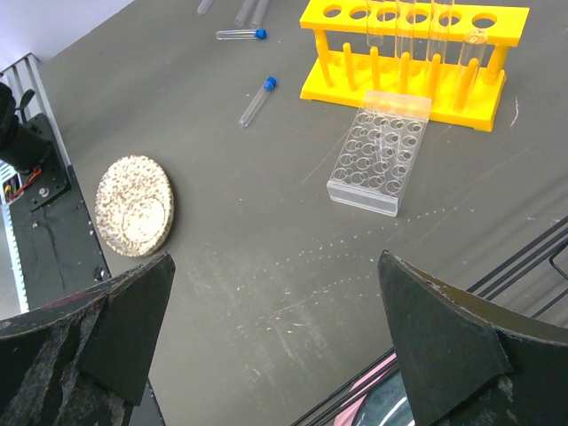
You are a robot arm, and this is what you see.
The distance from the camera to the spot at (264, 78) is 50.8cm.
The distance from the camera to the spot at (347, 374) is 32.5cm.
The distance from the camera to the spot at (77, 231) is 48.4cm.
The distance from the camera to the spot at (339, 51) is 49.2cm.
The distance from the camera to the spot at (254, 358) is 35.4cm.
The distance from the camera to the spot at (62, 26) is 70.6cm.
